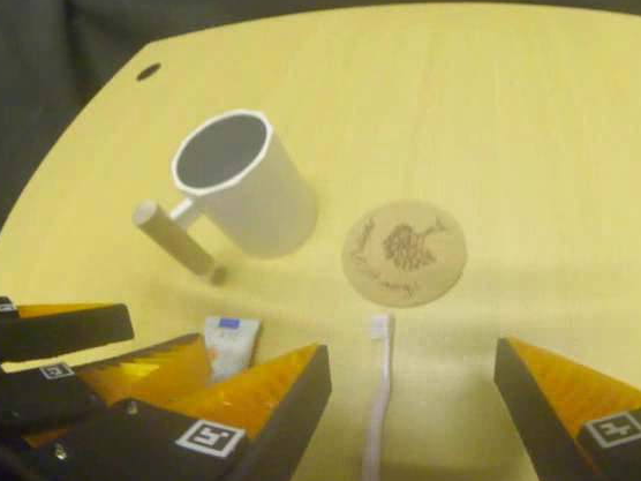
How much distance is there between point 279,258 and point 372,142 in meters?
0.138

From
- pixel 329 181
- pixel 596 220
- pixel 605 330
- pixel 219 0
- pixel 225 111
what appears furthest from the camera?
pixel 219 0

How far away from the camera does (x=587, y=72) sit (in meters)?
0.276

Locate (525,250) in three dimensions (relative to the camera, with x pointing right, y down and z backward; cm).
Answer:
(12.9, 1.1, -21.0)

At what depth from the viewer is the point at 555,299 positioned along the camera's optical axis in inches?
7.37

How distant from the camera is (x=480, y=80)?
1.031 feet

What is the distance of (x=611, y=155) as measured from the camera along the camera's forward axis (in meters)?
0.220

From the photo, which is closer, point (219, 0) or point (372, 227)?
point (372, 227)

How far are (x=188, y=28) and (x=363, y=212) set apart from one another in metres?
0.836

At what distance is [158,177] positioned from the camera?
374 mm

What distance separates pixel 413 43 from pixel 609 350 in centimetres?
42.8

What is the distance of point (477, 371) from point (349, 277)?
0.105 metres

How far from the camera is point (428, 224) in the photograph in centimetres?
24.3

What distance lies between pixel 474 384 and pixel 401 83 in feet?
1.060

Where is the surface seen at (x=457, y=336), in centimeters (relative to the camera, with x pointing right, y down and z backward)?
(7.5, 6.6, -19.8)

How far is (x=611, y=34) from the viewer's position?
297 mm

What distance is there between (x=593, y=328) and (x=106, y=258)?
40.5cm

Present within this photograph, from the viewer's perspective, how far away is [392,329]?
0.214 metres

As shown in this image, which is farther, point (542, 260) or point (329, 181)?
point (329, 181)

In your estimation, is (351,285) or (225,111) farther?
(225,111)

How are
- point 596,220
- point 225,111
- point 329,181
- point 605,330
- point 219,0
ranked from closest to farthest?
1. point 605,330
2. point 596,220
3. point 329,181
4. point 225,111
5. point 219,0

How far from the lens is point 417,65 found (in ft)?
1.170

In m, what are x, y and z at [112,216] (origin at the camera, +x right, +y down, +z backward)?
(-0.233, -0.018, -0.364)
